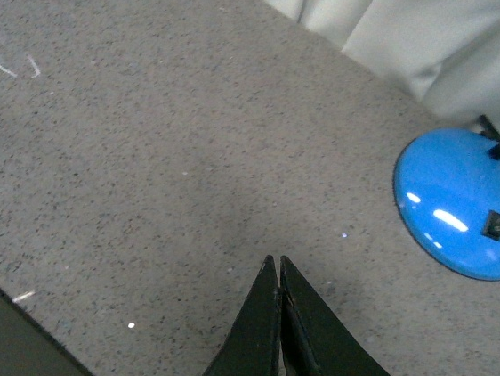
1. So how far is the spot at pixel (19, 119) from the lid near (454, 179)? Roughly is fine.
Just about 0.35 metres.
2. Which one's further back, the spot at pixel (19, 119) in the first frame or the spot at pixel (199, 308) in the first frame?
The spot at pixel (19, 119) in the first frame is more distant.
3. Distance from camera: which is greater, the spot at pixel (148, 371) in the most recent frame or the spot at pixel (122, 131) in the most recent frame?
Probably the spot at pixel (122, 131) in the most recent frame.
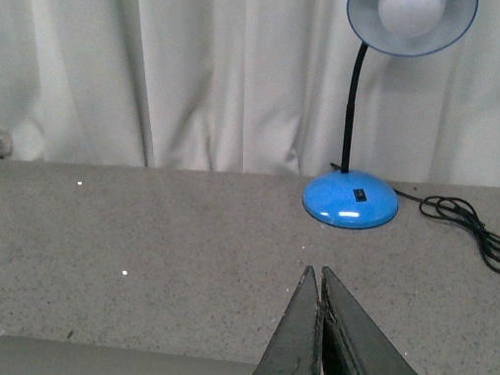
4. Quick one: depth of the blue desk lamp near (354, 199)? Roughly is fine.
It's roughly 0.54 metres from the lens.
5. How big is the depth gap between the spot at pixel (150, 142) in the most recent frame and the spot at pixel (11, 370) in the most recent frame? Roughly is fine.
Around 0.33 metres deeper.
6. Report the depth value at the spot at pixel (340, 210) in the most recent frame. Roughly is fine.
Its depth is about 0.53 metres.
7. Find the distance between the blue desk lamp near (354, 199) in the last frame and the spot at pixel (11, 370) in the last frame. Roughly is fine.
approx 0.43 metres
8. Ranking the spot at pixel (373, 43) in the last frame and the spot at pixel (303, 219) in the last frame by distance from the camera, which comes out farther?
The spot at pixel (303, 219) in the last frame.
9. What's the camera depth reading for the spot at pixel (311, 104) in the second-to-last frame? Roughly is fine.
Its depth is about 0.32 metres.
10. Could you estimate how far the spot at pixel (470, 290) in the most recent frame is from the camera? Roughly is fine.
It's 0.42 metres away.
